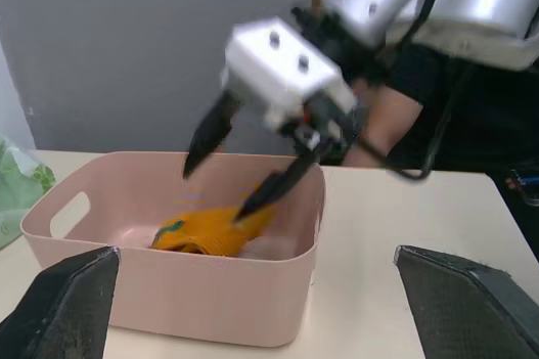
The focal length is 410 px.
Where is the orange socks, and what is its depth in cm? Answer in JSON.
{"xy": [207, 231], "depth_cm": 35.8}
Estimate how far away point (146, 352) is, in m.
0.320
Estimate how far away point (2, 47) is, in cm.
73.6
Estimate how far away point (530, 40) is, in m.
0.225
